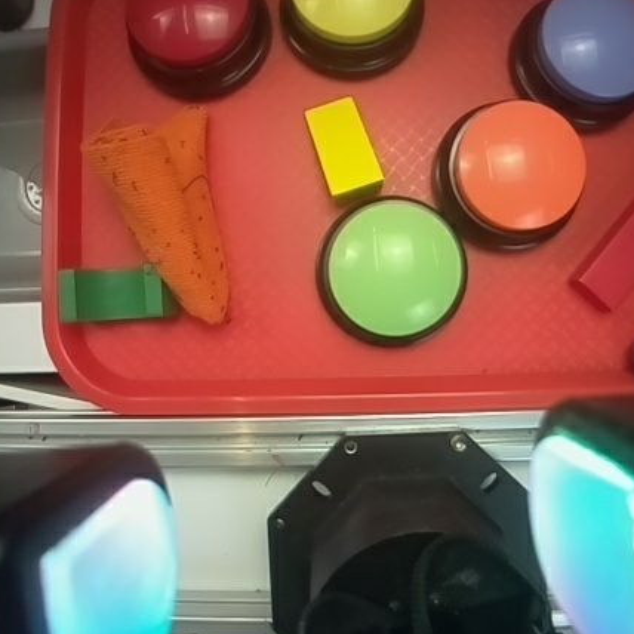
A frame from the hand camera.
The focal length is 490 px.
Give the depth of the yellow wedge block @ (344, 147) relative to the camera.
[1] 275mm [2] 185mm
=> 1
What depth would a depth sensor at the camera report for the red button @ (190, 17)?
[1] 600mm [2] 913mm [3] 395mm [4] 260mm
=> 4
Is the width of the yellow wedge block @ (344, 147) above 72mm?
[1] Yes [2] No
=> 2
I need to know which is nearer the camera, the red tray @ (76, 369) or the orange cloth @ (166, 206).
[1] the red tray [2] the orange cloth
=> 2
